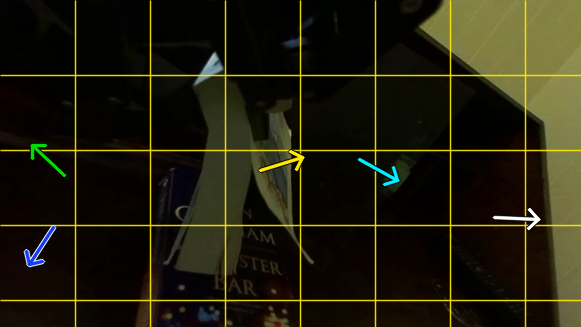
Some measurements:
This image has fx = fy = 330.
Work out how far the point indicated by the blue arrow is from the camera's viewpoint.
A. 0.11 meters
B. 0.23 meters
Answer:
B.
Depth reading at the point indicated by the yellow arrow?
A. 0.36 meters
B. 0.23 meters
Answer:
A.
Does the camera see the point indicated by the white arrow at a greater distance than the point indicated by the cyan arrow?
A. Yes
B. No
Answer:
A.
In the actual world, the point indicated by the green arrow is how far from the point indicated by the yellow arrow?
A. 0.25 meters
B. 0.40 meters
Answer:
A.
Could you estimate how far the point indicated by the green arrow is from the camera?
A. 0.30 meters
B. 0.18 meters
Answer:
A.
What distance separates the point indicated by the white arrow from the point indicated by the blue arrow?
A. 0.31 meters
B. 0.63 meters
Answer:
B.
